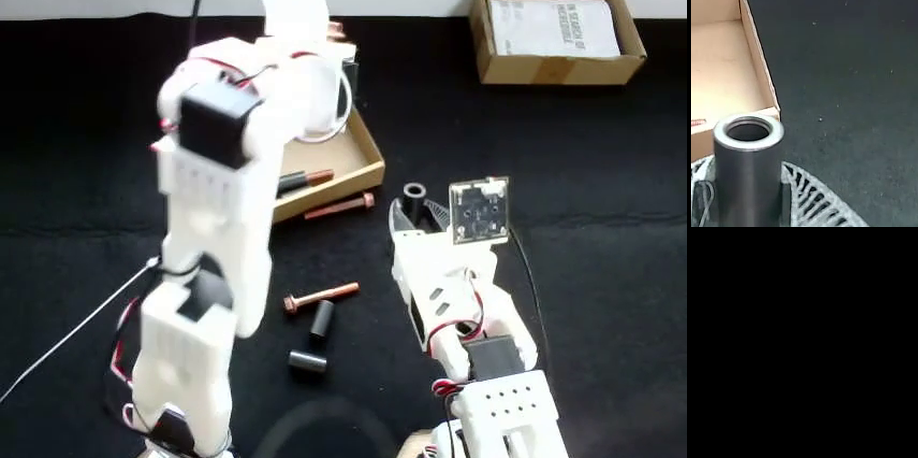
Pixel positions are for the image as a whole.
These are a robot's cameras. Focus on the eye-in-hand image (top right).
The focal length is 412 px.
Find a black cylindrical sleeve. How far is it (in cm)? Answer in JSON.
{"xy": [748, 163], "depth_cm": 10.9}
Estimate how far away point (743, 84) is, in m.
0.309
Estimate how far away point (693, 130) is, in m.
0.240
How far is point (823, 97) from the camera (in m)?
0.306
